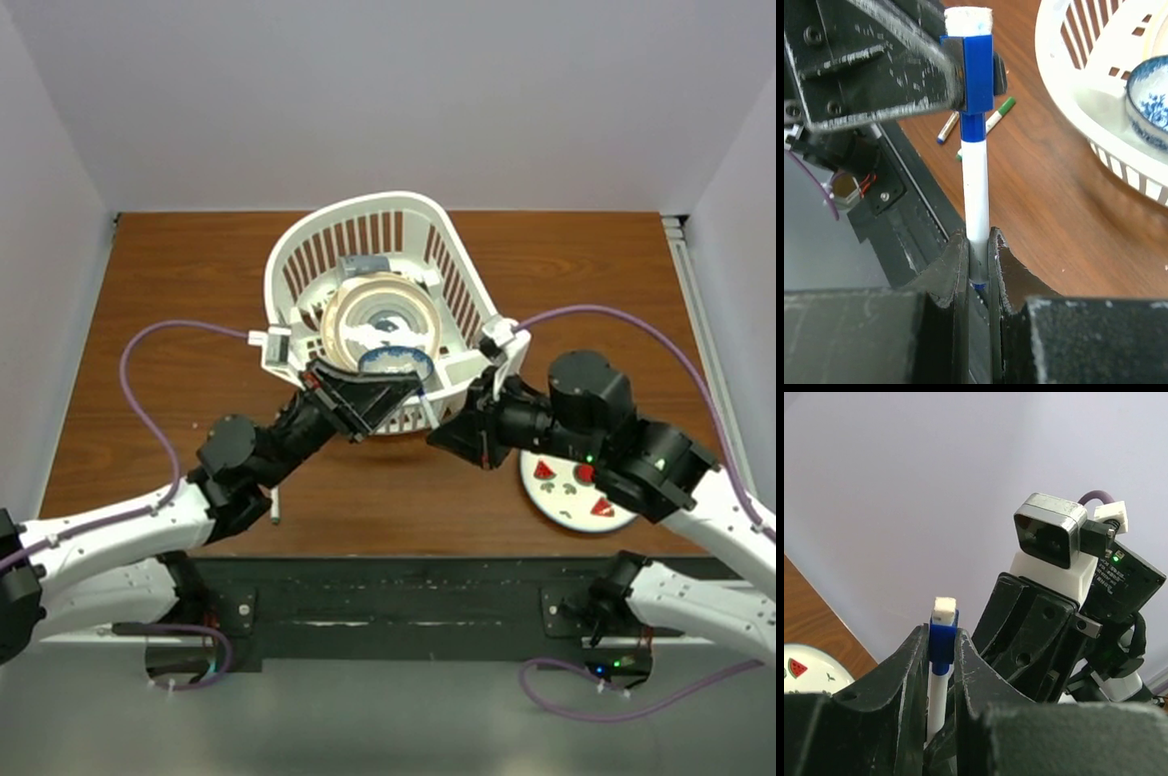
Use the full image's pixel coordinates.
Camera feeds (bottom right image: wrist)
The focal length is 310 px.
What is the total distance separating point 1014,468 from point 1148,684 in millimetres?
566

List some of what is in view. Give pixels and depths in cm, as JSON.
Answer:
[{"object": "white barrel", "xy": [935, 700], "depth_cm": 15.7}]

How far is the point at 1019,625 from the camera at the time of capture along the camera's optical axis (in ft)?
0.690

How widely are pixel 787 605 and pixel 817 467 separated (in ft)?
1.181

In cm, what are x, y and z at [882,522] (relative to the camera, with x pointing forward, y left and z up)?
(73.4, 22.5, 14.8)

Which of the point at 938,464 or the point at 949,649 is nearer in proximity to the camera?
the point at 949,649

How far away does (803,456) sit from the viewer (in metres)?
0.732

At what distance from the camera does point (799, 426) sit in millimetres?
726

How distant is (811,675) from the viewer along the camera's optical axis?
0.495m

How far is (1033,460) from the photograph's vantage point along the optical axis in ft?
2.286

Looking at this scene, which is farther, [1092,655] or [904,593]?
[904,593]

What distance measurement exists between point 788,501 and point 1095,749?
88.8 cm

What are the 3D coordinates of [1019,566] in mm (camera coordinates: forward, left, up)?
(229, -31, 13)

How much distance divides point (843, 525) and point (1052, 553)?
0.663m

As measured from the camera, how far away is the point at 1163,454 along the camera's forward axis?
2.215 ft

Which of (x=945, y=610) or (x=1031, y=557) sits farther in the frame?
(x=1031, y=557)

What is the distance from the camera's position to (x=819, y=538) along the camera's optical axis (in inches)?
29.48

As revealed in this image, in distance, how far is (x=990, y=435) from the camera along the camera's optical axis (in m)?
0.698
